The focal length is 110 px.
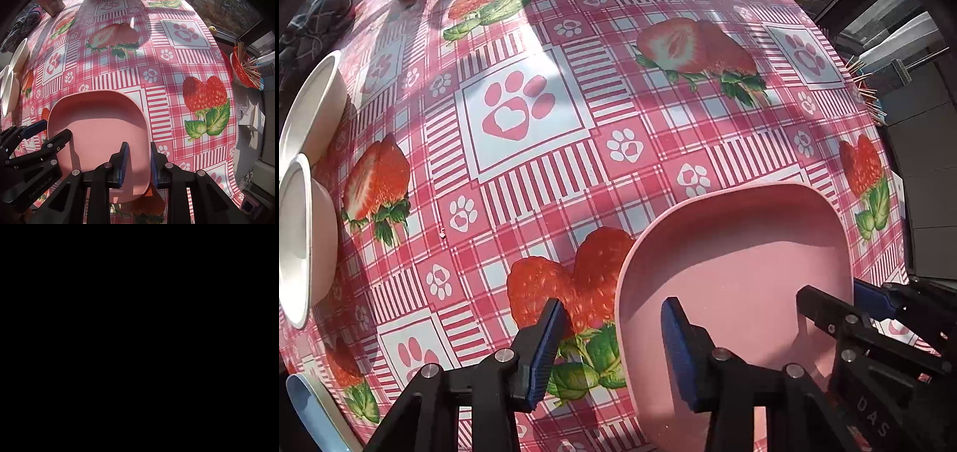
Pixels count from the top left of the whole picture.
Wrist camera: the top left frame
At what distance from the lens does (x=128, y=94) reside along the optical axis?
15.2cm

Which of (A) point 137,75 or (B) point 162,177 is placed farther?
(A) point 137,75

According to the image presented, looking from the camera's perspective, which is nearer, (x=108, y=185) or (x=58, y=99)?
(x=108, y=185)

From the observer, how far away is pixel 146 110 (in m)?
0.150

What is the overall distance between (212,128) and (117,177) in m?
0.159

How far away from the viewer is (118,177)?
6.7cm

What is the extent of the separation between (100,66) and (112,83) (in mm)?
40

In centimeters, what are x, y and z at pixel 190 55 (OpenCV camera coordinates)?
(9.1, -10.5, 14.4)

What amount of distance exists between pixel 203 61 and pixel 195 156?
0.541ft

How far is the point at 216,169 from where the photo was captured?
0.139m

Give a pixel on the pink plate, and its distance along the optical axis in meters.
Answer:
[103,124], 0.145 meters

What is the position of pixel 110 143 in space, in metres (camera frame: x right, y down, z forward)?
(-0.039, 0.038, 0.142)

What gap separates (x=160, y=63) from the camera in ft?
0.487

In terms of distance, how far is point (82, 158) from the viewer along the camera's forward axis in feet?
0.467

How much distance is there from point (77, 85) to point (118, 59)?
8.3 cm

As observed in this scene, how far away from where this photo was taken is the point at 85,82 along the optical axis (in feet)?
0.517

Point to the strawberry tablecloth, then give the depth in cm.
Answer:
(172,77), 14.7 cm

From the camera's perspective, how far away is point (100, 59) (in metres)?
0.156

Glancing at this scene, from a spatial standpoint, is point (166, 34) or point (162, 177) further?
point (166, 34)
